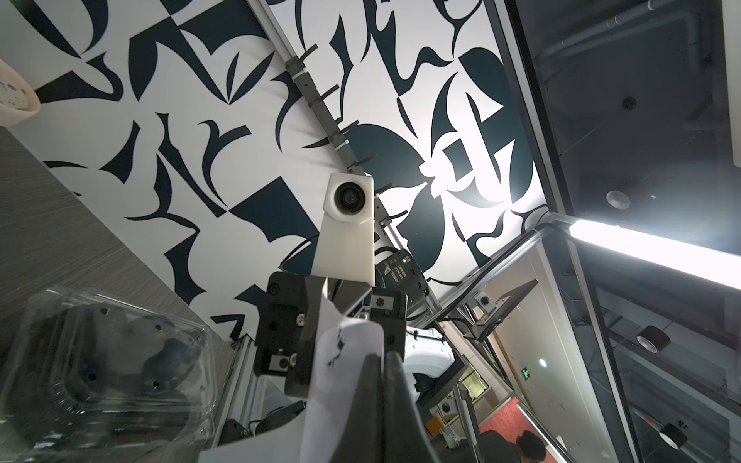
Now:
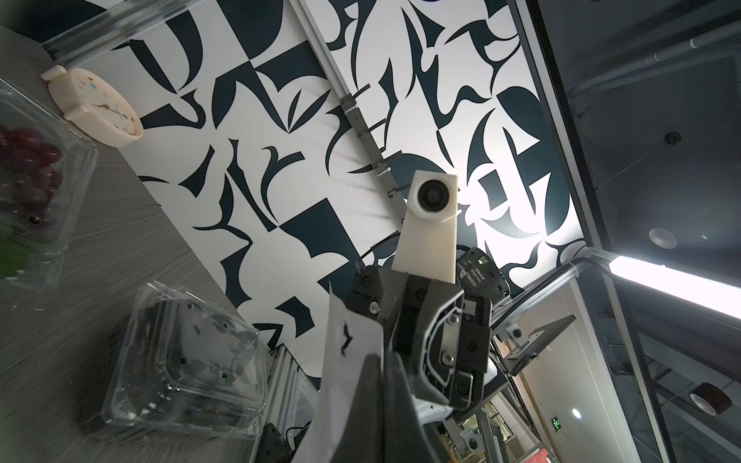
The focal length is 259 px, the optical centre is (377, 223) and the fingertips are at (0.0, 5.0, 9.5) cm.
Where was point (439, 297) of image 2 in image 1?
[348, 299]
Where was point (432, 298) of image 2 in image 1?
[341, 301]
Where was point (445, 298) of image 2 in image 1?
[353, 300]
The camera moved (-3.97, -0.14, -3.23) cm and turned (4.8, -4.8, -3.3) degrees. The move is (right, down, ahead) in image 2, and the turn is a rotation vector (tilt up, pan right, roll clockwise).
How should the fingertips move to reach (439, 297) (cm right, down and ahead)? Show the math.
Match in image 1: (348, 299)
Lens distortion: small
With the camera's turn undone = (348, 299) rotated by (-4.8, 4.8, 3.3) degrees = (364, 321)
Parallax in x = 364 − 439 = -75 px
Pixels from centre = 364 − 377 = -13 px
Depth = (focal length × move right − pixels from centre × move ahead) / parallax = (259 × (-3.97) − (-13) × (-3.23)) / (-75) = (-1028.23 − 41.99) / (-75) = -1070.22 / (-75) = 14.3 cm
Right of the camera ≈ 3.4 cm
Down from the camera ≈ 3.8 cm
Offset = (right, down, depth) − fingertips = (3.4, 3.8, 14.3) − (0.0, 5.0, 9.5) = (3.4, -1.2, 4.8) cm
If I closed now, would that point be between the fingertips? no
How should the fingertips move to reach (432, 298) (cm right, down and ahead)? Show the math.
Match in image 1: (341, 301)
Lens distortion: small
With the camera's turn undone = (341, 301) rotated by (-4.8, 4.8, 3.3) degrees = (357, 323)
Parallax in x = 357 − 432 = -75 px
Pixels from centre = 357 − 377 = -20 px
Depth = (focal length × move right − pixels from centre × move ahead) / parallax = (259 × (-3.97) − (-20) × (-3.23)) / (-75) = (-1028.23 − 64.6) / (-75) = -1092.83 / (-75) = 14.6 cm
Right of the camera ≈ 3.1 cm
Down from the camera ≈ 4.0 cm
Offset = (right, down, depth) − fingertips = (3.1, 4.0, 14.6) − (0.0, 5.0, 9.5) = (3.1, -1.0, 5.1) cm
If I closed now, would that point be between the fingertips? no
